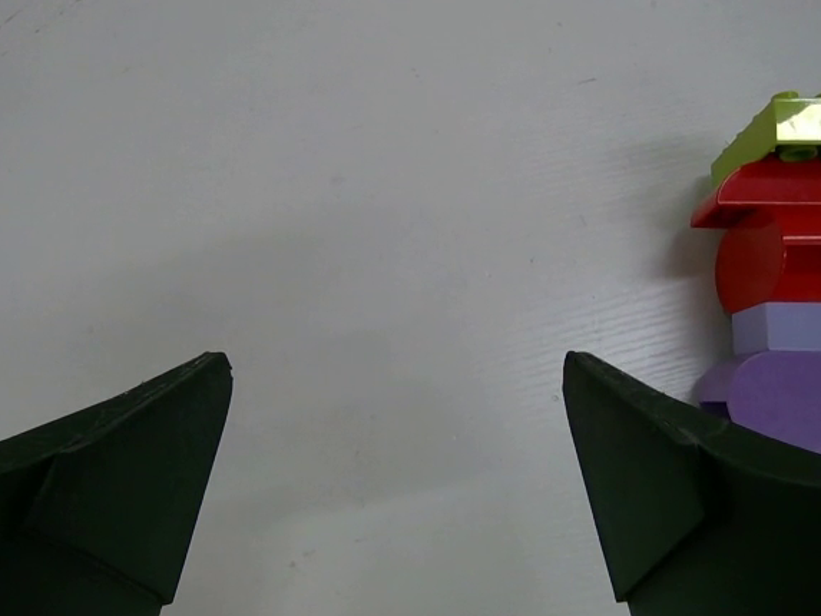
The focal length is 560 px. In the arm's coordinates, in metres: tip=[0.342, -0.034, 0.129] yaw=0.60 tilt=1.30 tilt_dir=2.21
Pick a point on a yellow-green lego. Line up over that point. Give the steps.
Yellow-green lego: pixel (803, 129)
Spot straight below the gripper: (435, 438)
Offset right in the image ~ 0.149 m
Offset up in the image ~ 0.099 m
Image right, in the arm's axes = (cos(yaw), sin(yaw)) = (cos(0.60), sin(0.60)) = (0.825, 0.565)
Image up, in the arm's axes = (-sin(yaw), cos(yaw)) = (-0.565, 0.825)
Move = offset right * image right + offset up * image up = 0.149 * (0.825, 0.565) + 0.099 * (-0.565, 0.825) = (0.067, 0.166) m
New position = tip + move = (0.342, -0.034) + (0.067, 0.166) = (0.409, 0.132) m
Length of the move = sqrt(0.067**2 + 0.166**2) = 0.179 m
Lined up before moving (within 0.02 m)? 0.179 >= 0.02, so no
